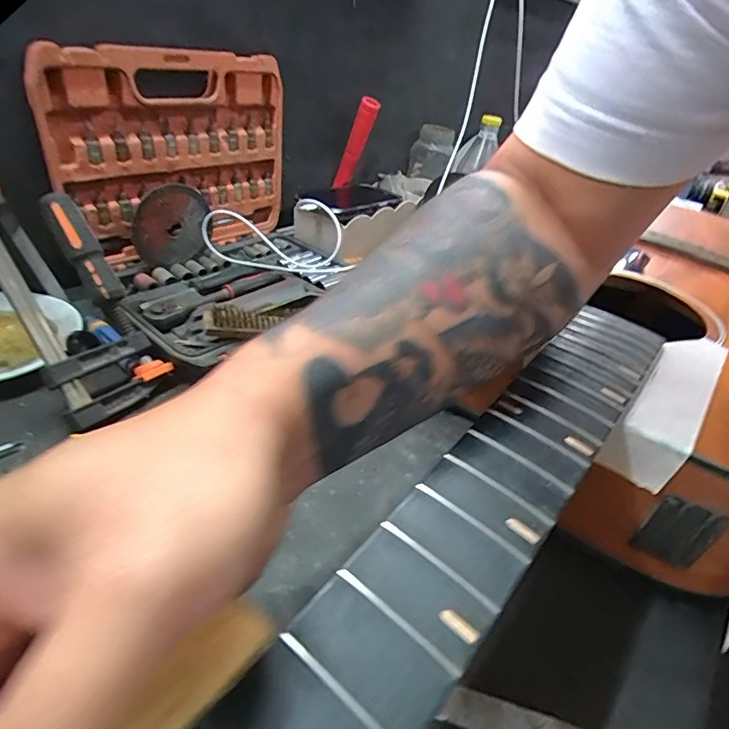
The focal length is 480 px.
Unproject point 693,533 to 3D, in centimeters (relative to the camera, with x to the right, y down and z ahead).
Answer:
(17.9, 9.2, 26.2)

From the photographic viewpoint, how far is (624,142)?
0.717 ft

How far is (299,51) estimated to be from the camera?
0.545 metres

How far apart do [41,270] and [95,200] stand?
0.265ft

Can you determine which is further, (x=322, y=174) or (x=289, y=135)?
(x=322, y=174)

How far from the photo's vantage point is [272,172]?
1.887 feet

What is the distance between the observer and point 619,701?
0.251m

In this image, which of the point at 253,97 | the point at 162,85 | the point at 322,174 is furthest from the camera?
the point at 322,174

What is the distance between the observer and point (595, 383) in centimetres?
27.4

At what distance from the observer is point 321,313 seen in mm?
189

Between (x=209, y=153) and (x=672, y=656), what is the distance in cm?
56.0

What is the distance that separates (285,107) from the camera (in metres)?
0.549

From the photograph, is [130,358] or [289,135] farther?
[289,135]

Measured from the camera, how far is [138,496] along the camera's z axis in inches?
4.51

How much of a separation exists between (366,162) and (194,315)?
0.397 metres

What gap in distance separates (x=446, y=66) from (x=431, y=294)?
730mm

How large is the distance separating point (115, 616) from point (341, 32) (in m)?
0.650

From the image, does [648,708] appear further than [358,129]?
No

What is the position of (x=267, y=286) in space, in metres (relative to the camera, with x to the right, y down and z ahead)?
(-0.102, -0.083, 0.509)

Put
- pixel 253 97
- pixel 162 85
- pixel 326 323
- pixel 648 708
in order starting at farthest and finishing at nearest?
pixel 253 97, pixel 162 85, pixel 648 708, pixel 326 323

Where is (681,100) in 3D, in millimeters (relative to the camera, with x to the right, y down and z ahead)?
(135, -112, 205)

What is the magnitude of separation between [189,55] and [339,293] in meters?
0.374

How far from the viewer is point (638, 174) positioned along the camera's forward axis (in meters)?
0.223
